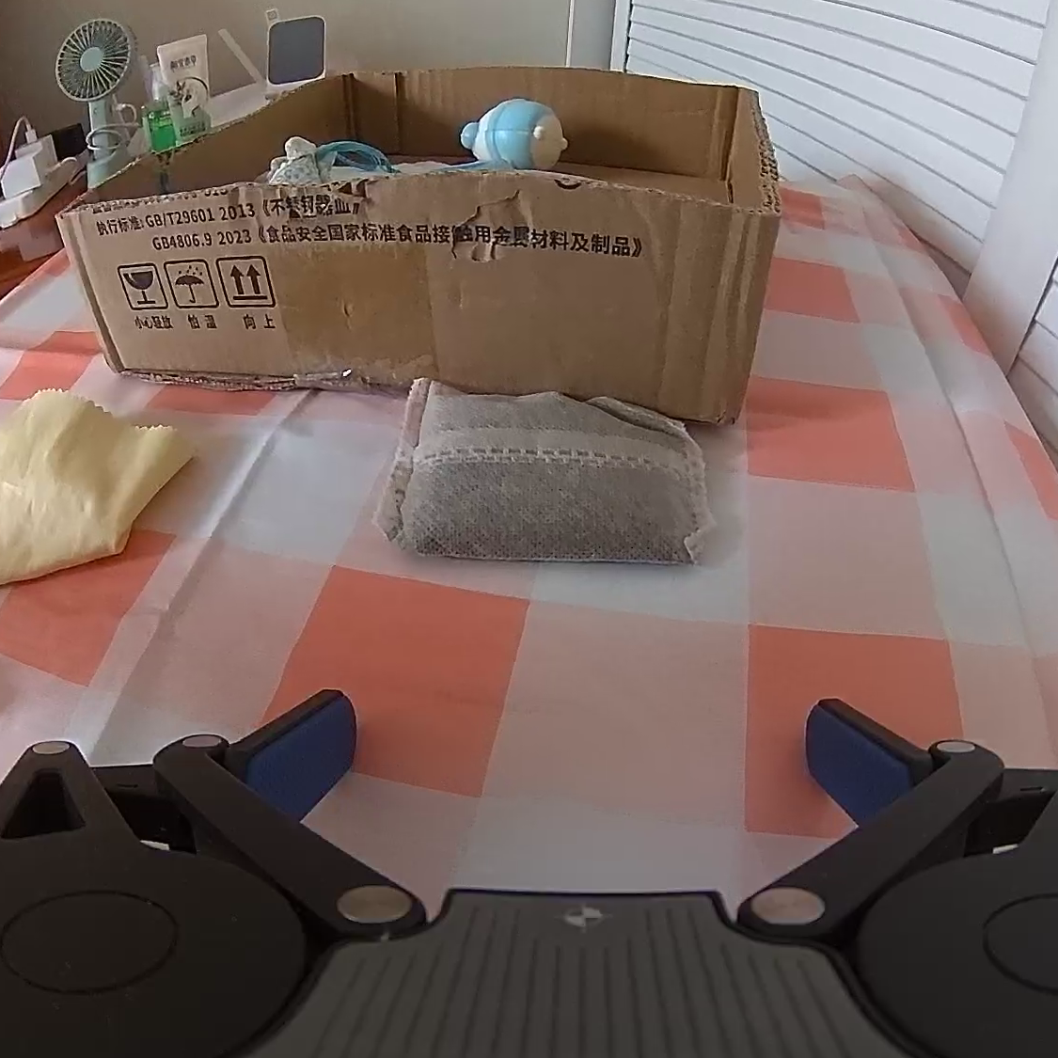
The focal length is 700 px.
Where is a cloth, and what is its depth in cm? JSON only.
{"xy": [43, 497], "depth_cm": 17.0}
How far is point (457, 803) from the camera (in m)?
0.137
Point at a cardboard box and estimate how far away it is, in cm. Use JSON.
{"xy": [513, 291], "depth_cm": 18.9}
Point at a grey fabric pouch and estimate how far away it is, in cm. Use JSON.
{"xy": [551, 488], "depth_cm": 18.1}
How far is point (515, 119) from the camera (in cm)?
31.1
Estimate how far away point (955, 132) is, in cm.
33.7
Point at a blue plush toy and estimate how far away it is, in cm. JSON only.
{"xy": [513, 135], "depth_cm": 31.4}
